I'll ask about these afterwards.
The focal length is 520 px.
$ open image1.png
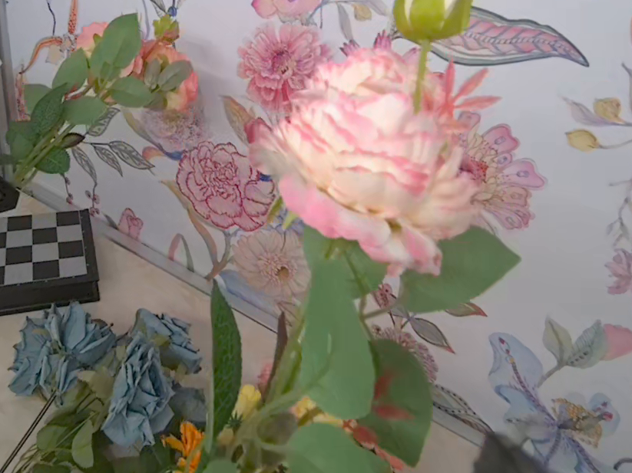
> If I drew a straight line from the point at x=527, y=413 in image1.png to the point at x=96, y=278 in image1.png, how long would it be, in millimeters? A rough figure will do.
560 millimetres
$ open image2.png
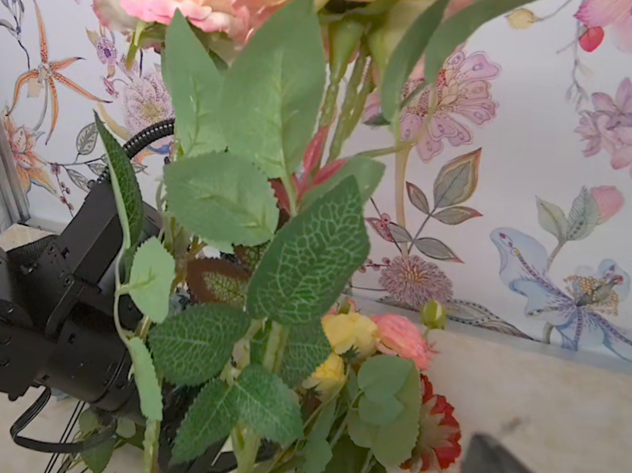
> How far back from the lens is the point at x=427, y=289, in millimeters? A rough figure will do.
729 millimetres
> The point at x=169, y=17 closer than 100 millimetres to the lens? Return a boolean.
false
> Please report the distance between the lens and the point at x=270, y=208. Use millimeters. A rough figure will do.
166 millimetres
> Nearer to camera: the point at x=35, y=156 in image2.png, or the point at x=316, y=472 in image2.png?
the point at x=316, y=472 in image2.png
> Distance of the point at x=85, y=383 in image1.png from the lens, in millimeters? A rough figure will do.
497 millimetres
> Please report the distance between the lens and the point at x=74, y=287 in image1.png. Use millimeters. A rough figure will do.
666 millimetres
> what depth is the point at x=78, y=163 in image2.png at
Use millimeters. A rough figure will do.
807 millimetres
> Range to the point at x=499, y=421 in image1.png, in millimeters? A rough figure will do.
706 millimetres
